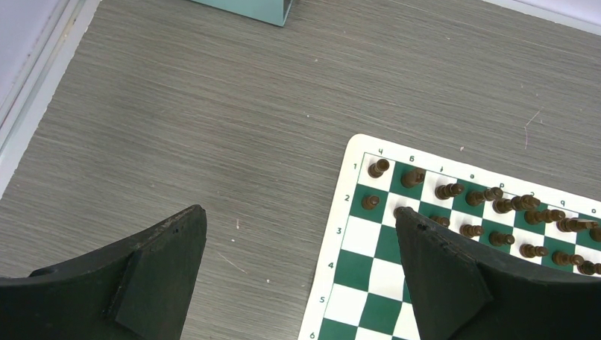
Operator: Looking at this photo, what's the depth of point column 523, row 91? [inches]
Robot: 15.5
Operator: How far into the scene is point column 184, row 192, counting from the camera? [inches]
Robot: 13.7
Operator: How much is the distance from point column 107, row 208 to point column 379, row 156? [inches]
Robot: 11.8
Operator: What's the distance to point column 51, row 262 from the camera position? [inches]
Robot: 12.8
Operator: What's the front-to-back distance from point column 468, row 259 to point column 379, row 156, relative to the camera? [inches]
Robot: 11.2
Operator: Find the distance between point column 468, row 259 and point column 523, row 91. [inches]
Robot: 16.0
Operator: Point column 51, row 262 is how far from point column 184, row 192? [inches]
Robot: 5.8
Operator: From this vantage point, how far off is point column 107, row 208? [inches]
Robot: 13.4
